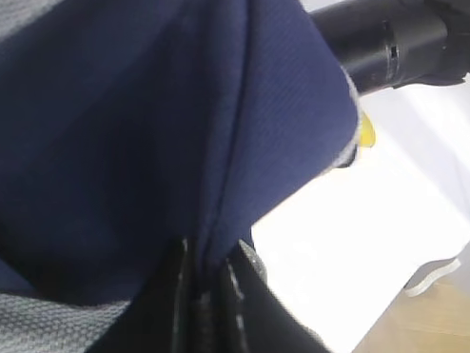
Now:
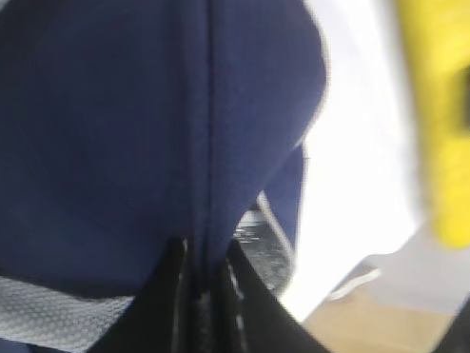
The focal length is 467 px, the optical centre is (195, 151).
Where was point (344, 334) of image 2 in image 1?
[430, 331]
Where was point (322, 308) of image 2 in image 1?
[402, 305]
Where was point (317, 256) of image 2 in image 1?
[364, 266]
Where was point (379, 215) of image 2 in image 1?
[434, 212]
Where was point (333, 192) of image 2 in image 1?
[376, 193]
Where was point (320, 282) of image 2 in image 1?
[371, 294]
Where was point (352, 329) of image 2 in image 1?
[438, 325]
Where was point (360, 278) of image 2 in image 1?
[438, 270]
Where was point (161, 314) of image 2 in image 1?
on the gripper
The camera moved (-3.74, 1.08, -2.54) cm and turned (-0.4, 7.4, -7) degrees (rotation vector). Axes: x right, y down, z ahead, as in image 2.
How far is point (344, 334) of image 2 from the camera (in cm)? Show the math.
Same point in image 1: (430, 331)
Lens distortion: small
With the camera's turn undone = (430, 331) rotated by (0.4, -7.4, 7) degrees = (337, 341)
Shift in x = 337 - 344 = -7 px, too small to triangulate
Estimated depth ≈ 156.3 cm
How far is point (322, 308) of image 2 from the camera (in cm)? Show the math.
Same point in image 1: (402, 305)
Lens distortion: small
With the camera's turn undone = (402, 305) rotated by (0.4, -7.4, 7) degrees = (314, 314)
Shift in x = 314 - 322 = -8 px, too small to triangulate
Estimated depth ≈ 151.8 cm
